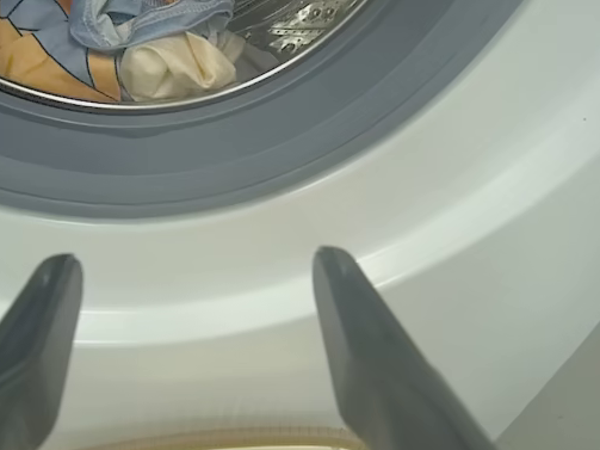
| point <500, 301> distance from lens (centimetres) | 33.8 |
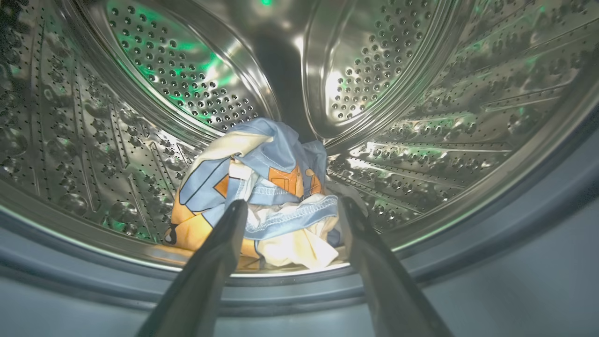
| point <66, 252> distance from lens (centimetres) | 15.2 |
